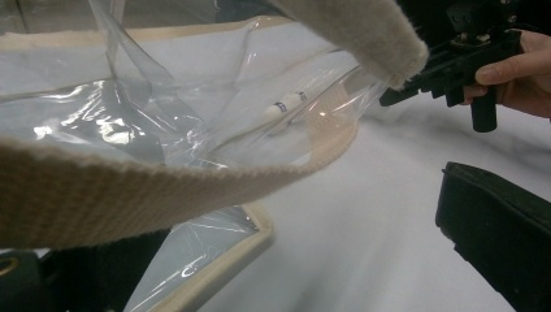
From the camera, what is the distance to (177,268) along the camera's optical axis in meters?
0.153

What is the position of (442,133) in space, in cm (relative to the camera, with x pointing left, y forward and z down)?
(-20.2, 34.1, -2.8)

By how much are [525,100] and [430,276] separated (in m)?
0.253

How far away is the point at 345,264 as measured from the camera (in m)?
0.179

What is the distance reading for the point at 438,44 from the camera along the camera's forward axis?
31.8cm

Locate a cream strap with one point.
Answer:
(129, 189)

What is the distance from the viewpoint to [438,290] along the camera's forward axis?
17.7 centimetres

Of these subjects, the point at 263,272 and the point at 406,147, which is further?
the point at 406,147

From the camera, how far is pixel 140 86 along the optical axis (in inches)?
11.26

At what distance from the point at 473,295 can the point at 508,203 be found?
0.156 metres

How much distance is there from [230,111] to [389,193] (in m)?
0.172

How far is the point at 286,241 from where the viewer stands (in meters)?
0.184

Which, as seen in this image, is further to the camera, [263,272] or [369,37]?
[263,272]

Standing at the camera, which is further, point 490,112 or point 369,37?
point 490,112

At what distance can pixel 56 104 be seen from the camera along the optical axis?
9.54 inches

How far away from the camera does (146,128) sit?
24.4cm

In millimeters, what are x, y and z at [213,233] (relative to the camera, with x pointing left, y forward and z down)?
(38, 174, 48)

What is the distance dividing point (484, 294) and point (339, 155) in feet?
0.459
